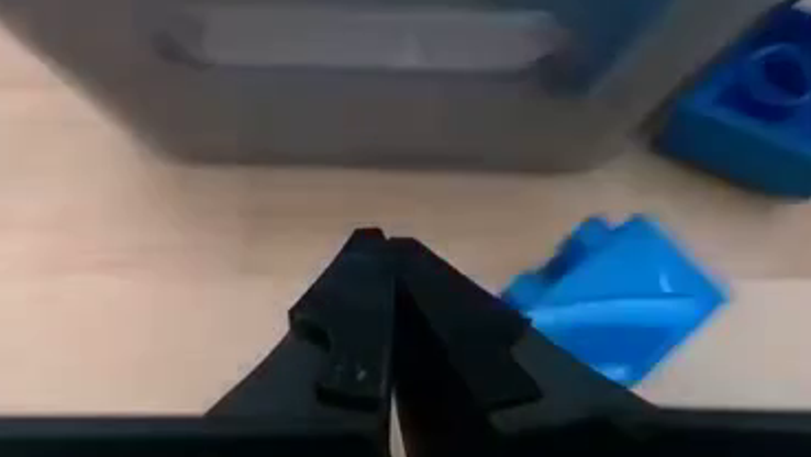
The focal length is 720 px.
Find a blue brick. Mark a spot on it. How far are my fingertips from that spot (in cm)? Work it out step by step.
Where the fingertips would meet: at (380, 275), depth ~ 11.0 cm
Blue brick: at (770, 124), depth ~ 14.0 cm
Ahead = object depth - fingertip depth = 14.0 - 11.0 = 3.0 cm
Right of the fingertips ~ 8.0 cm
Down from the fingertips ~ -2.4 cm
Straight-line distance = sqrt(ahead**2 + right**2 + down**2) = sqrt(3.0**2 + 8.0**2 + (-2.4)**2) = 8.9 cm
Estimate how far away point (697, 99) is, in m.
0.141
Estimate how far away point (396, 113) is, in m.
0.130
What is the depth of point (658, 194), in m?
0.152
